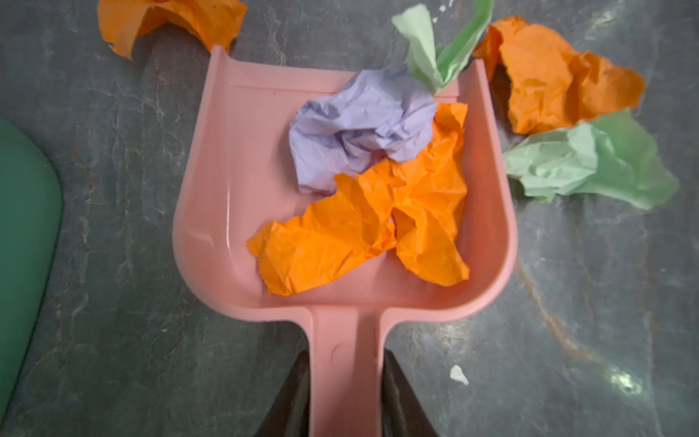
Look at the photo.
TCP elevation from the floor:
3 cm.
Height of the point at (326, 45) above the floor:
0 cm.
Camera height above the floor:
13 cm.
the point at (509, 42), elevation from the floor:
2 cm.
